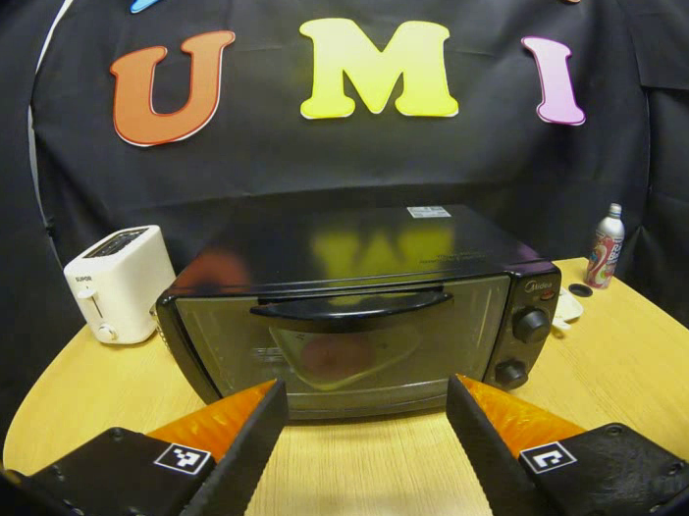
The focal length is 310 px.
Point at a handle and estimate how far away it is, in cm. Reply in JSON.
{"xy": [382, 304], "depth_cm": 18.7}
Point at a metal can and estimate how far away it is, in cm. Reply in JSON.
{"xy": [609, 233], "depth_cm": 42.5}
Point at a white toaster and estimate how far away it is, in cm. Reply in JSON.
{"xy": [121, 275], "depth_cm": 31.8}
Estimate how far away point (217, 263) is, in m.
0.240
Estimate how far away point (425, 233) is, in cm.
28.5
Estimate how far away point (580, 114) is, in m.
0.577
